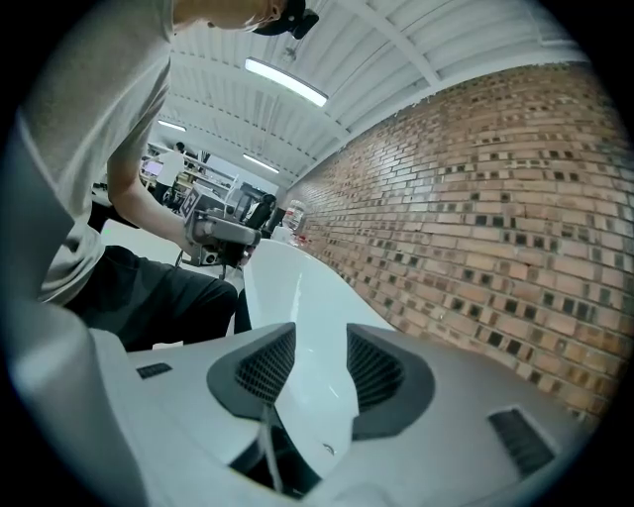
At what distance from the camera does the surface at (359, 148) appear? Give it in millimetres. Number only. 1590
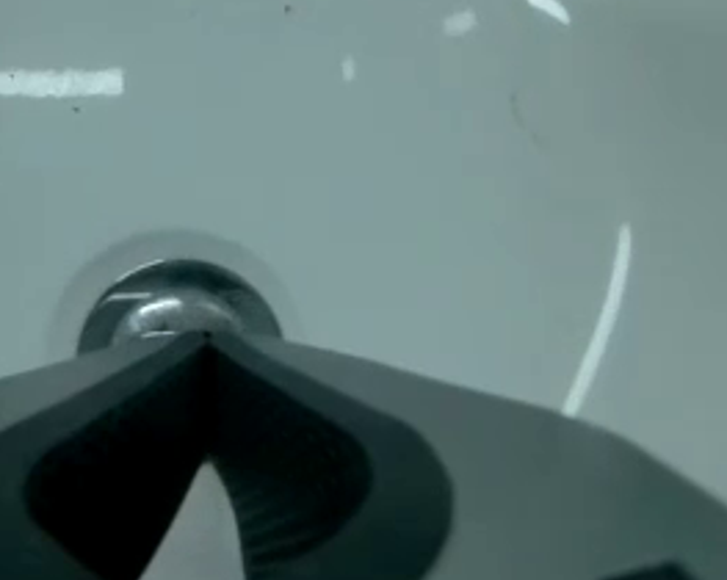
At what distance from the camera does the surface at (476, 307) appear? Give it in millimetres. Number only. 239
